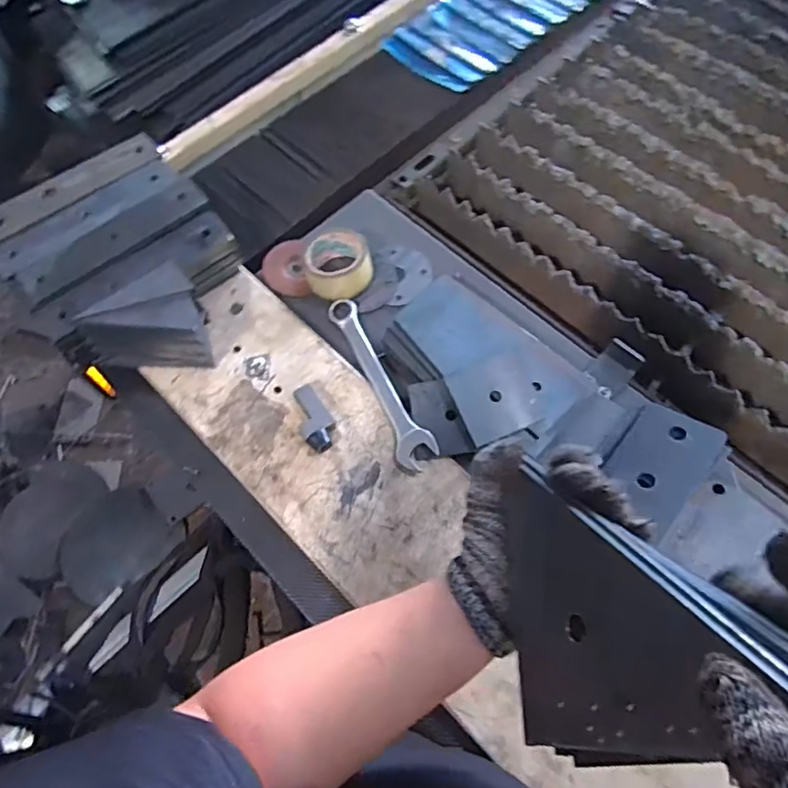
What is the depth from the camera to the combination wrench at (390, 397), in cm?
74.7
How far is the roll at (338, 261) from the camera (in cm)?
80.8
